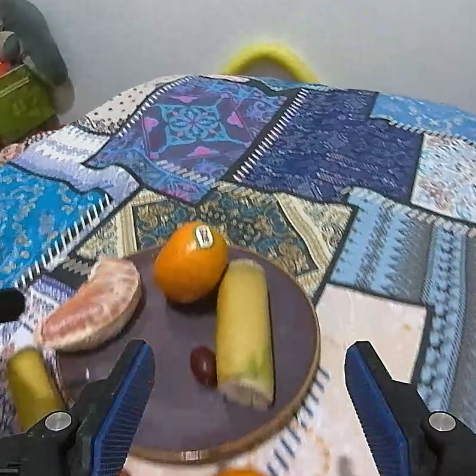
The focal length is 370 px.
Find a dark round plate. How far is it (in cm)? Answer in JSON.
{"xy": [294, 371], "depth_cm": 23.7}
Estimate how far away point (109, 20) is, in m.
1.16
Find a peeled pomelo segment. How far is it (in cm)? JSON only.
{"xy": [94, 314], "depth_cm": 25.4}
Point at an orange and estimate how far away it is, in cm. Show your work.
Position in the image: (191, 261)
Endpoints: (168, 300), (213, 229)
Span in pixels = √((213 − 168)² + (300 − 229)²) = 84 px
Physical span ≈ 6.4 cm
Depth = focal length × physical span ÷ span in pixels = 370 × 6.4 ÷ 84 = 28.2 cm
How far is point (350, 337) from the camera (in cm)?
26.8
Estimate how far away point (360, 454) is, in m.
0.20
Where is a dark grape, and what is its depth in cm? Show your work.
Position in the image: (203, 363)
Endpoints: (202, 345), (203, 385)
Span in pixels = √((203 − 202)² + (385 − 345)²) = 40 px
Physical span ≈ 2.7 cm
Depth = focal length × physical span ÷ span in pixels = 370 × 2.7 ÷ 40 = 25.0 cm
